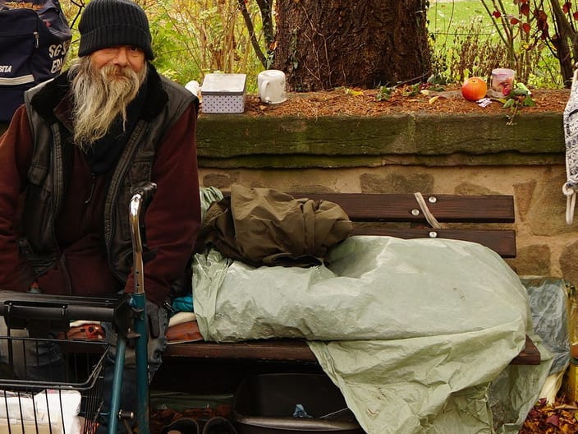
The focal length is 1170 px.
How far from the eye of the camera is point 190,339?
11.9ft

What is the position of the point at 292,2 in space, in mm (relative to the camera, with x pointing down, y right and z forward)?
(-1087, 19, 5841)

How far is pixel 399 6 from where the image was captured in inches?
224

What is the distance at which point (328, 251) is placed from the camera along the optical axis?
3.97m

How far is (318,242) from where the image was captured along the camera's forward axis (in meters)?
3.82

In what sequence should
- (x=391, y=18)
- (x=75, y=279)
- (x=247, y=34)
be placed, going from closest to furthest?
1. (x=75, y=279)
2. (x=391, y=18)
3. (x=247, y=34)

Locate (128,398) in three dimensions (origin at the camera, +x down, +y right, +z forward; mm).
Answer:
(577, -517, 3781)

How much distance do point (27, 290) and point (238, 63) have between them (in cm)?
352

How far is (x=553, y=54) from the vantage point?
6.75 metres

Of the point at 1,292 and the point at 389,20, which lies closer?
the point at 1,292

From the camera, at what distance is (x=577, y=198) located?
4.26 metres

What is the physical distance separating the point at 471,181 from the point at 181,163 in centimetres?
116

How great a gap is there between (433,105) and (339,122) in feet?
1.36

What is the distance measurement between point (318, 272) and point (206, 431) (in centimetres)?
65

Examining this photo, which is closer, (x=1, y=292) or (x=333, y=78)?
(x=1, y=292)

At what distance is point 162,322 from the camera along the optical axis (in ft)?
11.6

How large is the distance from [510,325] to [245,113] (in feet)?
4.21

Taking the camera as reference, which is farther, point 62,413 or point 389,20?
point 389,20

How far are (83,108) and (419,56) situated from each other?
263 centimetres

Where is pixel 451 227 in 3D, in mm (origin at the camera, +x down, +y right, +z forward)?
(32, 575, 4197)

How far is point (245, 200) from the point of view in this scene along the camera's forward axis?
3.93m

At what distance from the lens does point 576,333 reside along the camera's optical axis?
436 centimetres

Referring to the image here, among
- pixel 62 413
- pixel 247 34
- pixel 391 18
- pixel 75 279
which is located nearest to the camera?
pixel 62 413
